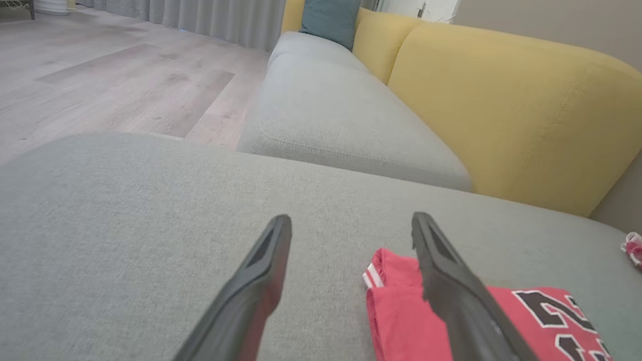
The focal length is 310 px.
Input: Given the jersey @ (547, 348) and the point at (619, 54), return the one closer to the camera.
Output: The jersey @ (547, 348).
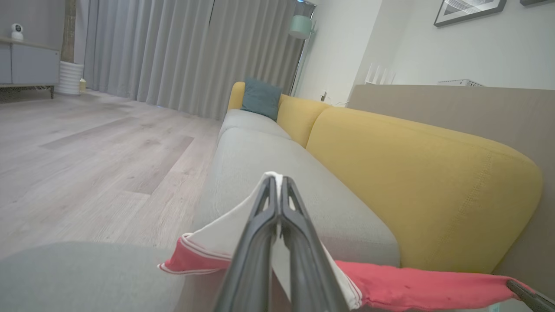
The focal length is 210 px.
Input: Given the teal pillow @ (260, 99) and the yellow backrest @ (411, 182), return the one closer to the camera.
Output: The yellow backrest.
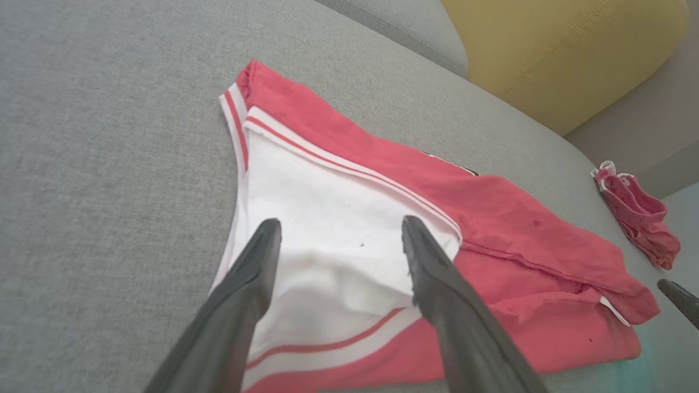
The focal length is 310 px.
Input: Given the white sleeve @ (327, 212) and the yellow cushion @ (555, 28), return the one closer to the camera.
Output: The white sleeve.
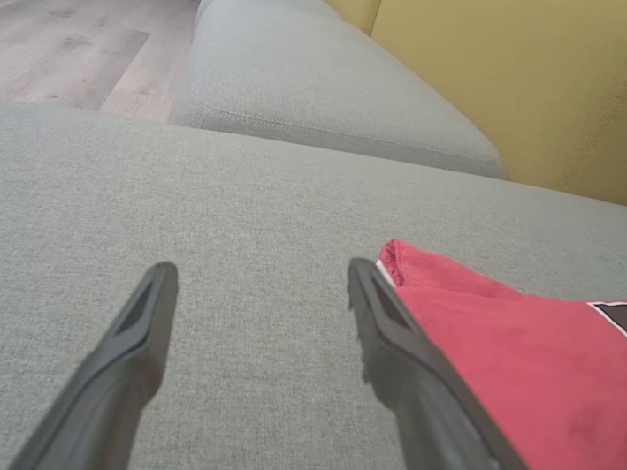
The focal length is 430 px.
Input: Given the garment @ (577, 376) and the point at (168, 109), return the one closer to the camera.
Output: The garment @ (577, 376).
